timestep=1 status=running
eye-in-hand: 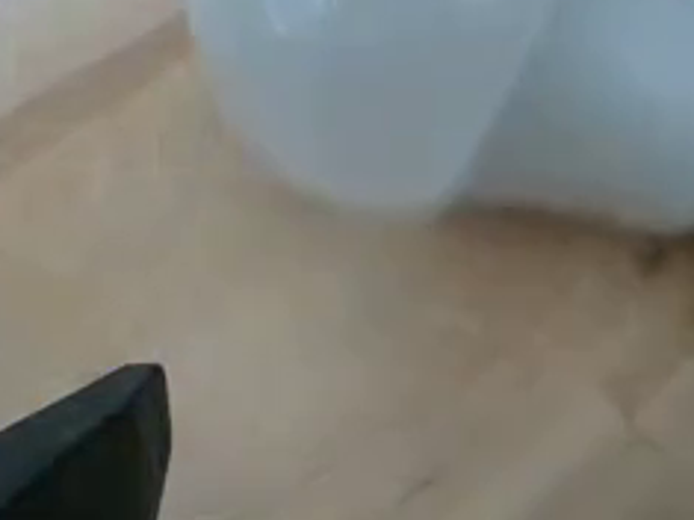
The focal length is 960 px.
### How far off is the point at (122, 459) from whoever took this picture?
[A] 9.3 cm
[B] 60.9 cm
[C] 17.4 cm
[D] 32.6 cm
[A] 9.3 cm

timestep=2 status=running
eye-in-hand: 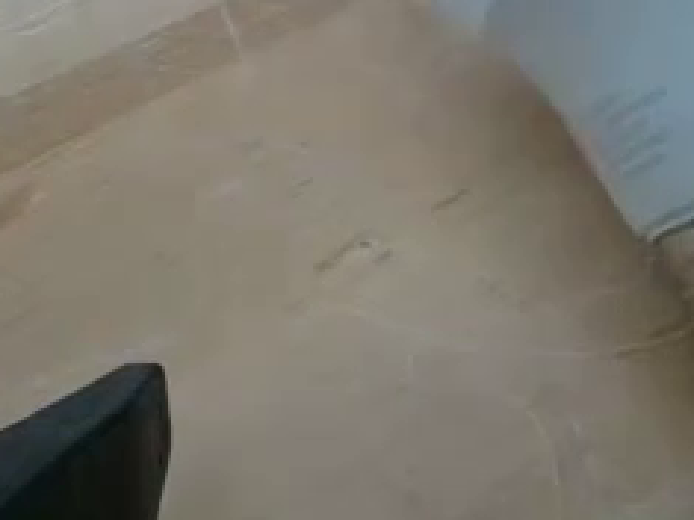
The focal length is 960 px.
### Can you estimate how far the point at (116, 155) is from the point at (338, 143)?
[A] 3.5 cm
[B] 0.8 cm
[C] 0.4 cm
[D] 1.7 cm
[A] 3.5 cm

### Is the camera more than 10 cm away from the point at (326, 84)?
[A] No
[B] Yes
[B] Yes

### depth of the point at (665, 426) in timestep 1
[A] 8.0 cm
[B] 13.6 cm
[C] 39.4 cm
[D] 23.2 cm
[B] 13.6 cm

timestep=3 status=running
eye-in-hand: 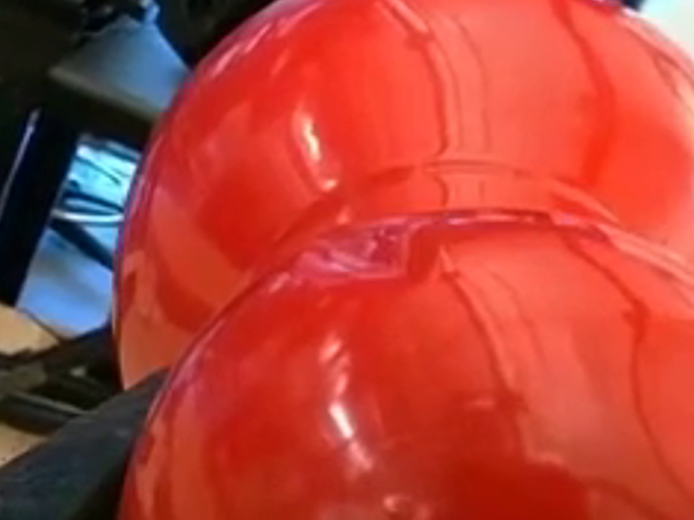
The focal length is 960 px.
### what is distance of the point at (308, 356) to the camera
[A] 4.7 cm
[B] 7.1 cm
[B] 7.1 cm

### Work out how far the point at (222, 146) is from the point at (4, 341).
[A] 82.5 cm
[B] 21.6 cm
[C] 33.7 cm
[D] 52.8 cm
[A] 82.5 cm

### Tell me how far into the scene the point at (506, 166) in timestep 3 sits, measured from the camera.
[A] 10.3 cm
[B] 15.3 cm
[A] 10.3 cm

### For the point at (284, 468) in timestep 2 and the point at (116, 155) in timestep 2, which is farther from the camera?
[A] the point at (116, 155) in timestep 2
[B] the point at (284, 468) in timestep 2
[A] the point at (116, 155) in timestep 2

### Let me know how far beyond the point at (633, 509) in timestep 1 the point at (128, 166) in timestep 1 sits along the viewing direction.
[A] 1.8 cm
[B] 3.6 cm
[B] 3.6 cm

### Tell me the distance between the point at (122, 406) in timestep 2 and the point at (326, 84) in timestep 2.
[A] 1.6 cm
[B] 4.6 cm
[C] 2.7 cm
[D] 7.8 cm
[D] 7.8 cm

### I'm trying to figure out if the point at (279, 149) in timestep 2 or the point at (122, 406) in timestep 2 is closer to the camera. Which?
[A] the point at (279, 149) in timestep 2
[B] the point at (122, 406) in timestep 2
[B] the point at (122, 406) in timestep 2

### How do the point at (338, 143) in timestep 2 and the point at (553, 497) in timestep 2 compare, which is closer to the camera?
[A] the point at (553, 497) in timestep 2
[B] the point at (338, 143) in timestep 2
[A] the point at (553, 497) in timestep 2

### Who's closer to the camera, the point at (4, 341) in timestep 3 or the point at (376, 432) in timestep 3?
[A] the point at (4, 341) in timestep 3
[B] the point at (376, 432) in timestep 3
[B] the point at (376, 432) in timestep 3

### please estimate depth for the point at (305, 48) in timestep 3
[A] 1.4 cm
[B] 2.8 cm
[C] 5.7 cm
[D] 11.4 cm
[D] 11.4 cm

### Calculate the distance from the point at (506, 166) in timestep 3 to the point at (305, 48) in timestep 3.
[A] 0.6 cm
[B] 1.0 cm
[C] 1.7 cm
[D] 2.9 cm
[D] 2.9 cm

